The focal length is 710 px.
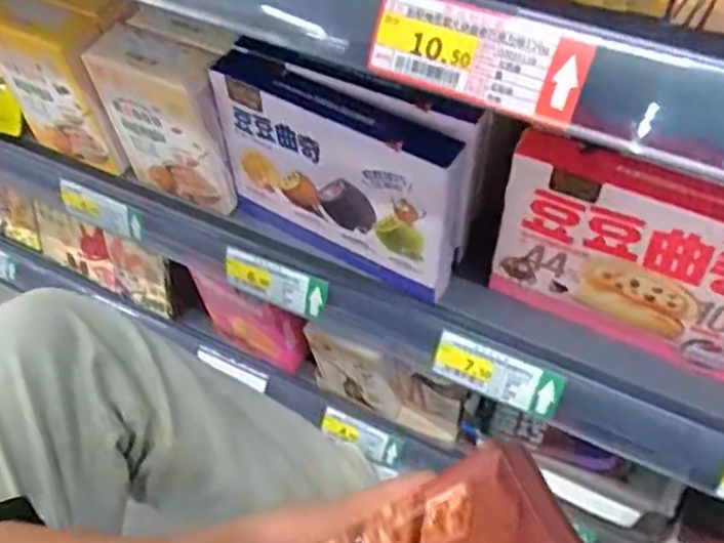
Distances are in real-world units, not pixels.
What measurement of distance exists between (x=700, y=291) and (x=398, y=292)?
0.697 feet

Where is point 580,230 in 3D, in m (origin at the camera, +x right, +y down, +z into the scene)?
(0.139, -0.026, 0.449)

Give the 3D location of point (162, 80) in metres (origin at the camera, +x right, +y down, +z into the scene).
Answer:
(-0.145, -0.139, 0.513)

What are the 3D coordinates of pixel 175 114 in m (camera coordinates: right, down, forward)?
(-0.139, -0.118, 0.528)

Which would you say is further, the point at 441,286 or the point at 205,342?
the point at 205,342

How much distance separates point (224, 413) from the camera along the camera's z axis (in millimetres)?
690

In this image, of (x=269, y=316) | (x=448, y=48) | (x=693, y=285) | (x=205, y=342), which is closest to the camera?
(x=448, y=48)

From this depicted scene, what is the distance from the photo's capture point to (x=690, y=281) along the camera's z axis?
0.430 m

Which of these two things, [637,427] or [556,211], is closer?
[556,211]

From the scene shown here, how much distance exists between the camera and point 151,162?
607mm

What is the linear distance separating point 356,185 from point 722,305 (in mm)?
245

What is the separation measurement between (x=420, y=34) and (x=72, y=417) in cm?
36.2

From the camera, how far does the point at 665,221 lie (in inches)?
16.07

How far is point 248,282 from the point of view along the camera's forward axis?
604 millimetres

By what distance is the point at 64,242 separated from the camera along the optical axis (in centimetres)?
91.2

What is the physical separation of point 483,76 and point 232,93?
0.781 feet

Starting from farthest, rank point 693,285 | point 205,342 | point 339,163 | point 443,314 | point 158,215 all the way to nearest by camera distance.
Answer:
point 205,342, point 158,215, point 443,314, point 339,163, point 693,285

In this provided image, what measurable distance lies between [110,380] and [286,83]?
0.257 metres

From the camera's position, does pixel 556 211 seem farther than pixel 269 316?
No

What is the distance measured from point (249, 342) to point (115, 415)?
0.927 ft

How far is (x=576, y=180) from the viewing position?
42.3 centimetres

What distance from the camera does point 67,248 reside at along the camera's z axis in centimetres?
91.1

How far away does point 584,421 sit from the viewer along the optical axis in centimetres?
51.5
